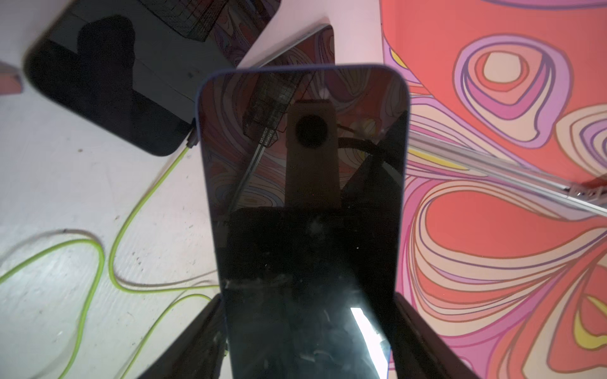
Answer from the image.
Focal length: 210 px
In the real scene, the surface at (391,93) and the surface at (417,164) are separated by 61.6 cm, point to point.
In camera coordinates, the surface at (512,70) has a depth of 33.1 cm.
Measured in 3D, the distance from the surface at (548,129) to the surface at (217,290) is 60.7 cm.
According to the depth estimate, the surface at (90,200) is 12.7 cm from the camera.
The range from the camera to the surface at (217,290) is 25.9 cm.
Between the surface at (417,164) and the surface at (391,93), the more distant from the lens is the surface at (417,164).
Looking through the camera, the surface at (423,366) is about 6.6 cm away.
